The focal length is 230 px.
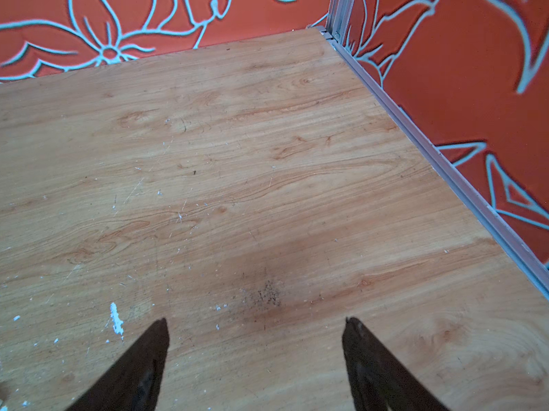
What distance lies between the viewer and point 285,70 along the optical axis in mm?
391

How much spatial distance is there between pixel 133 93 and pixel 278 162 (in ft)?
0.873

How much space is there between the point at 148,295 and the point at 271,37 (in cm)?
46.9

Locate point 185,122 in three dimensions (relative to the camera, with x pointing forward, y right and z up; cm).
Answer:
(32.1, -13.0, 11.3)

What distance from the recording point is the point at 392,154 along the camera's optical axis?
12.10 inches

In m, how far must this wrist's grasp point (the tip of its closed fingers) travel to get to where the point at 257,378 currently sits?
0.121

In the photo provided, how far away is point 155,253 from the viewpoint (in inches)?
8.98

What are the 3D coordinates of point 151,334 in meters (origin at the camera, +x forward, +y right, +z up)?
(0.080, -0.044, -0.043)

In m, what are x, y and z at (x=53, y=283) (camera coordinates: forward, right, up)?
(0.209, -0.214, -0.071)

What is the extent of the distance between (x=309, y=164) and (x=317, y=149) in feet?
0.092

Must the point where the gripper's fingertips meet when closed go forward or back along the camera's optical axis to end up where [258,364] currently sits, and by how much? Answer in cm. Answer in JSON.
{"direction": "forward", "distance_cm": 9.5}

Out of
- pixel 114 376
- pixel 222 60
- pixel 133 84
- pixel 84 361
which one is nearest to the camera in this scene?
pixel 114 376

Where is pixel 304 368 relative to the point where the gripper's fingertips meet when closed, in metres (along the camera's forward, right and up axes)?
(0.095, 0.032, -0.074)

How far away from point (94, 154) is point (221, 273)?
9.23 inches

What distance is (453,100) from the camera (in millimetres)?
340

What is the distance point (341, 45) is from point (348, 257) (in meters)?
0.480

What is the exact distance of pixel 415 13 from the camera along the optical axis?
357 mm

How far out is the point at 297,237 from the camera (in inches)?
9.66

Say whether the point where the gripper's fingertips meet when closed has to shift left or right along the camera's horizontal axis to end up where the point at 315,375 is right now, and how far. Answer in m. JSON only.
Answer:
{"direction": "right", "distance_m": 0.041}

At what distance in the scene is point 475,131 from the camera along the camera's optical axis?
0.327 meters

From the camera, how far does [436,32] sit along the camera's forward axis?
33.8 cm

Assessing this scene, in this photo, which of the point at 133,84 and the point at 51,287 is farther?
the point at 133,84

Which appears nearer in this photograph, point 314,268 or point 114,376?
point 114,376

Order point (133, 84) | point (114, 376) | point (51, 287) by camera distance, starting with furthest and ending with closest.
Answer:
point (133, 84) → point (51, 287) → point (114, 376)

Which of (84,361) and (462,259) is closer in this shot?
(84,361)

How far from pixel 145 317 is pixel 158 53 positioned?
0.457m

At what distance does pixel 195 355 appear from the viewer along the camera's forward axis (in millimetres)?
190
